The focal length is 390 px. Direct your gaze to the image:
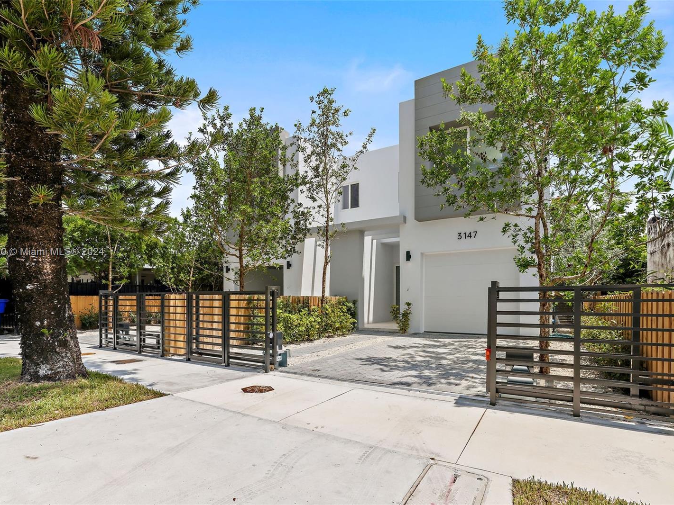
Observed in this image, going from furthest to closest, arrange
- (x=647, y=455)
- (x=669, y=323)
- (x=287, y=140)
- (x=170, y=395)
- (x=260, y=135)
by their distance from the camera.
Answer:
(x=287, y=140), (x=260, y=135), (x=170, y=395), (x=669, y=323), (x=647, y=455)

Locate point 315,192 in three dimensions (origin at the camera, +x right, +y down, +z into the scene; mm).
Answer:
(-691, -1928, 12649)

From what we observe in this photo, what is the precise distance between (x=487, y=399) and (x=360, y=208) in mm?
11037

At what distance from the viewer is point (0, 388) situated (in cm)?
544

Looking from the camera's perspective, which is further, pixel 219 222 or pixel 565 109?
pixel 219 222

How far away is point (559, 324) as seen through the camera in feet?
15.1

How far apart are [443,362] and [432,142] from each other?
447 centimetres

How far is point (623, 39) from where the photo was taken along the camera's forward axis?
18.9 feet

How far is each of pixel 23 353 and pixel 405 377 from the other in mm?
5799

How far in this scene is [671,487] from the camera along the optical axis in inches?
113

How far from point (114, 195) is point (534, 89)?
6.99 metres

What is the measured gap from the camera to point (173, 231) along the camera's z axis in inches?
442

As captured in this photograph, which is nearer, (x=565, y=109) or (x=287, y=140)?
(x=565, y=109)

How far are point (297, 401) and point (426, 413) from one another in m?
1.62

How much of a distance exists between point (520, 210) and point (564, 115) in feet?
15.1

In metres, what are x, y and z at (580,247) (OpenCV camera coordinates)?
(7.36, -0.15, 11.98)

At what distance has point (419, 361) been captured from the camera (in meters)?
7.88

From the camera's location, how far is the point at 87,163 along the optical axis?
6.29m

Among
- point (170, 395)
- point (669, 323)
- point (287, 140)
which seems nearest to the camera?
point (669, 323)

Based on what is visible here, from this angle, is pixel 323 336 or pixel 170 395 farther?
pixel 323 336

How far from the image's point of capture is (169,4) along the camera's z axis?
6.73 m

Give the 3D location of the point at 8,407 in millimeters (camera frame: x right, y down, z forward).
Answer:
(-3916, 1851, 4637)

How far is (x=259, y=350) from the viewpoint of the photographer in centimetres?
817
